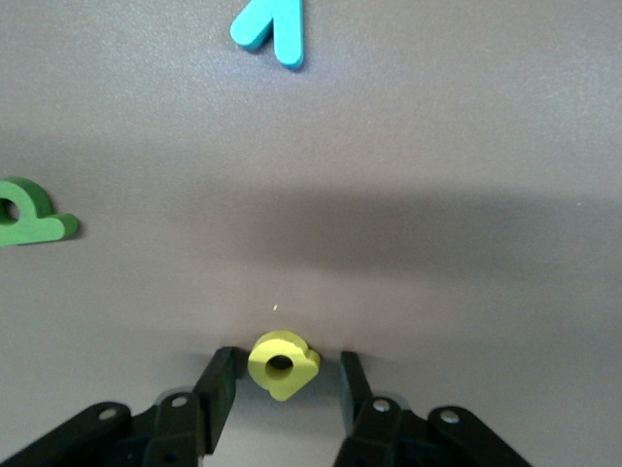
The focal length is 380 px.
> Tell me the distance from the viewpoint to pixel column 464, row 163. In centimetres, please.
13.2 centimetres.
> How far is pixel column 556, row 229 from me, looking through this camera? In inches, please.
5.4 inches.
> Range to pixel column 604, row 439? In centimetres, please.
15.7 centimetres.
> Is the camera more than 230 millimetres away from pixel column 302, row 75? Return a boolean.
False
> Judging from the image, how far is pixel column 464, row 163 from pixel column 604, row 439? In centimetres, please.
13.3 centimetres.
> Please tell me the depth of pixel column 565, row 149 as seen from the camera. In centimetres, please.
12.9 centimetres.
